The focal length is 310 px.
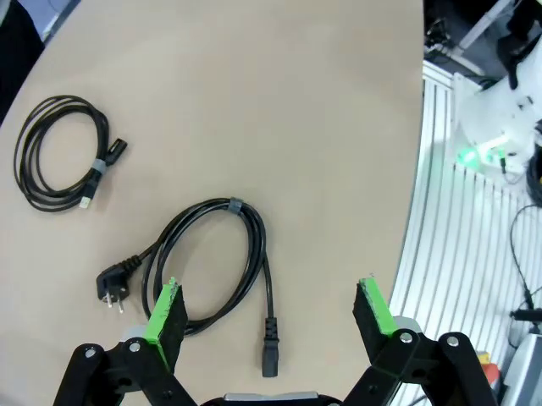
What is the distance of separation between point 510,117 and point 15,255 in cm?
82.4

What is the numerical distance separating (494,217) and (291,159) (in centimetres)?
48.9

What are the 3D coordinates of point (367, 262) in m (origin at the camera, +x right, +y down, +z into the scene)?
(0.112, 0.061, 0.338)

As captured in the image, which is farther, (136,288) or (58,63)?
(58,63)

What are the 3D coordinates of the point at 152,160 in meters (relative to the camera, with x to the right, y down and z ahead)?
(-0.138, -0.058, 0.340)

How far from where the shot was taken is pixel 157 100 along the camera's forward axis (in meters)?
0.356

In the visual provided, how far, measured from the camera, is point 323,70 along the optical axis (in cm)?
38.5

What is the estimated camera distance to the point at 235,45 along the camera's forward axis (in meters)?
0.382

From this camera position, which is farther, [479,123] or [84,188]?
[479,123]

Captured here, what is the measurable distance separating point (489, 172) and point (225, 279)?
1.874 ft

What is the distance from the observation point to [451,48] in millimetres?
1433

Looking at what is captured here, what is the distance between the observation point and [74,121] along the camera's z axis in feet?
1.122

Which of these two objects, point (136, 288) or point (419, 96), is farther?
point (419, 96)

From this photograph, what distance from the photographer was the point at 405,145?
37.3cm

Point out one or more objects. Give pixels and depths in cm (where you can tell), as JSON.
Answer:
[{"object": "power cable", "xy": [258, 255]}, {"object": "small coil", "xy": [94, 167], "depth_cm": 31.3}]

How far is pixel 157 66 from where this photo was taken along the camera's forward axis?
0.366m

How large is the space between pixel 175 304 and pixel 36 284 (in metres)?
0.301

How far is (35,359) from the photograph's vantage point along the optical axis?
276 mm
